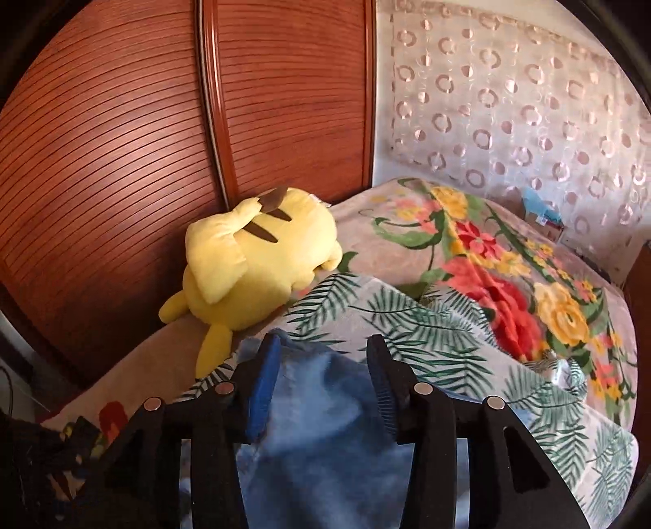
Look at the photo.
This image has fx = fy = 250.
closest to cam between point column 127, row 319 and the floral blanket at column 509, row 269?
point column 127, row 319
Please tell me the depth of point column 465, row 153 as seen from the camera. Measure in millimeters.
1447 mm
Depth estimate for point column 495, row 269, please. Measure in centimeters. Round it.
77 cm
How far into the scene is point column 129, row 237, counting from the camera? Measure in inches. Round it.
18 in
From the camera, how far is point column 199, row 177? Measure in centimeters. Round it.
55 cm
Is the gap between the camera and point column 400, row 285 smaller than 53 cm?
no
